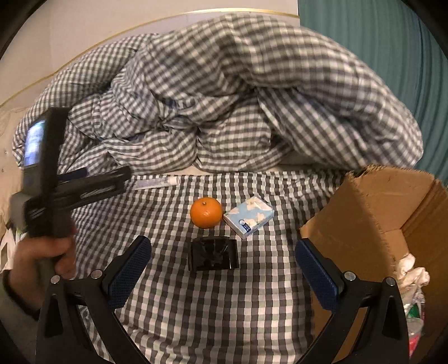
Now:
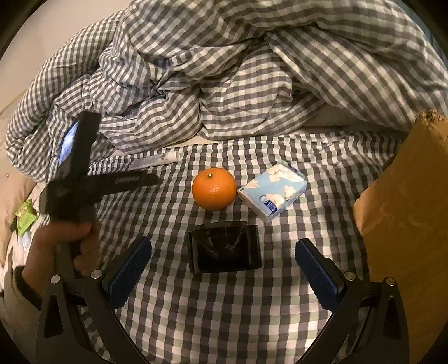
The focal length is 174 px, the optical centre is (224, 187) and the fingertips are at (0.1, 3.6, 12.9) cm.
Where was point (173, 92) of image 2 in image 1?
[176, 129]
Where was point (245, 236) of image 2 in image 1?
[228, 247]
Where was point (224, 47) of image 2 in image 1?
[221, 98]
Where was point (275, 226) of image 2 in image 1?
[249, 241]
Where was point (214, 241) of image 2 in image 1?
[206, 249]
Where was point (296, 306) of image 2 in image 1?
[262, 295]
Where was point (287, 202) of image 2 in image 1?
[258, 224]
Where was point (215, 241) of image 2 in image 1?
[207, 249]
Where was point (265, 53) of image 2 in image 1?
[253, 104]
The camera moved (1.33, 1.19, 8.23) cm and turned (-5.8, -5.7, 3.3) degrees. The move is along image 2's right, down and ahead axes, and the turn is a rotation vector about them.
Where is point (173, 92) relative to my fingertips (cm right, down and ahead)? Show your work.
Match in image 1: (176, 129)
Lens distortion: too large to triangulate
Depth by eye ≈ 26.4 cm
Right of the camera ≈ -9.0 cm
Down from the camera ≈ -16.9 cm
Offset = (right, down, depth) − fingertips = (-9.0, -16.9, 26.4) − (0.1, 3.6, 12.9) = (-9.1, -20.5, 13.5) cm
Would the fingertips close on that exact spot? no
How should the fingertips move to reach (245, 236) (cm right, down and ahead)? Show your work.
Match in image 1: (228, 247)
Lens distortion: small
With the camera's turn undone = (228, 247) rotated by (5.8, 5.7, -3.3) degrees = (248, 227)
Disparity in y = 227 − 236 = -9 px, too small to triangulate
Depth by eye ≈ 16.1 cm
Right of the camera = (x − centre x) × depth ÷ focal length = (245 − 224) × 16.1 ÷ 174 = 1.9 cm
Down from the camera = (y − centre y) × depth ÷ focal length = (236 − 187) × 16.1 ÷ 174 = 4.5 cm
Offset = (right, down, depth) − fingertips = (1.9, 4.5, 16.1) − (0.1, 3.6, 12.9) = (1.8, 0.9, 3.2) cm
Would the fingertips close on that exact spot? no
